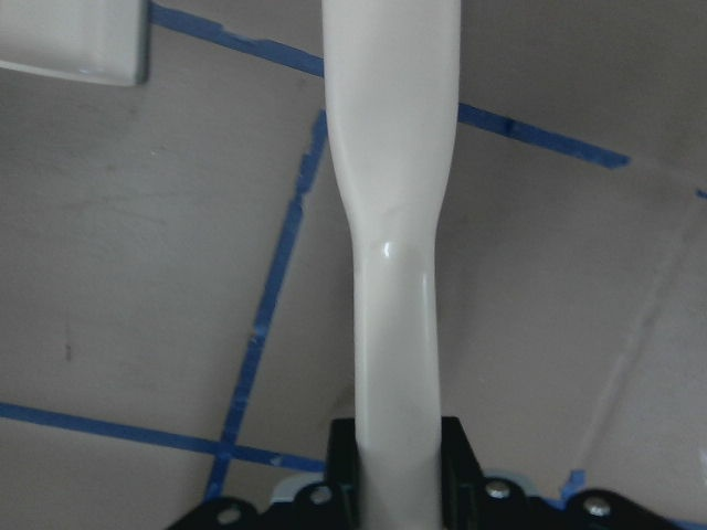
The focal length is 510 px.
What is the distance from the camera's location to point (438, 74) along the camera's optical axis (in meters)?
0.154

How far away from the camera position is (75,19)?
261 mm

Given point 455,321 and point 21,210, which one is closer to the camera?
point 21,210

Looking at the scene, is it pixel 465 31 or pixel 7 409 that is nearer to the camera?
pixel 465 31

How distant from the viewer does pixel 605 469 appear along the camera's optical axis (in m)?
0.382

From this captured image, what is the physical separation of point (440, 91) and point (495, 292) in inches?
7.88

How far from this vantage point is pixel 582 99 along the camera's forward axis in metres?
0.306

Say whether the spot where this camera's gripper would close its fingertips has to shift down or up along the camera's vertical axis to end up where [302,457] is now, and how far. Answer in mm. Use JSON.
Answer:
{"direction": "down", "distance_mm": 72}

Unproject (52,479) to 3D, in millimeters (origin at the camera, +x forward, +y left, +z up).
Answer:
(325, 193, -137)

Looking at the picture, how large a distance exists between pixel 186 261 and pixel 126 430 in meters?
0.118

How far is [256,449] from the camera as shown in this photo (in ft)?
1.112

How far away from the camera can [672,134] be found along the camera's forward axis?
319 mm

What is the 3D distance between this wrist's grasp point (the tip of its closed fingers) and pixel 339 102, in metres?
0.110

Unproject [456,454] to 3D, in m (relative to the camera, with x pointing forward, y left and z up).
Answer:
(0.134, -0.026, -0.050)

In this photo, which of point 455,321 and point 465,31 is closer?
point 465,31

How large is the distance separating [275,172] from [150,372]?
14.5cm

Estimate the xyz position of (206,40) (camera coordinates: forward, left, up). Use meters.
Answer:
(0.272, 0.079, 0.119)

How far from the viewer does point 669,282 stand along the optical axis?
1.138 ft

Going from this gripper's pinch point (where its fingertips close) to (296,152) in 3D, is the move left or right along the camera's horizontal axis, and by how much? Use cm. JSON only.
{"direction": "left", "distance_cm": 4.6}

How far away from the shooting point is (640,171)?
32.3 centimetres

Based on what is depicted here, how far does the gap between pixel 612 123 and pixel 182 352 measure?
0.976 ft

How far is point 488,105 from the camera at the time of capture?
0.300 m

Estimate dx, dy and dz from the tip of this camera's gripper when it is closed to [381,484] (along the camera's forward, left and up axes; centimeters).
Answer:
(-1.7, 0.5, -0.4)

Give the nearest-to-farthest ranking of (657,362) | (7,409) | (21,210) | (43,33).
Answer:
1. (43,33)
2. (21,210)
3. (7,409)
4. (657,362)

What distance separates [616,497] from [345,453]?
64mm

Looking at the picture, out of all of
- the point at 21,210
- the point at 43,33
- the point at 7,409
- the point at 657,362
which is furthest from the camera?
the point at 657,362

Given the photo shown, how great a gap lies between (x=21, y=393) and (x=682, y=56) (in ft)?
1.467
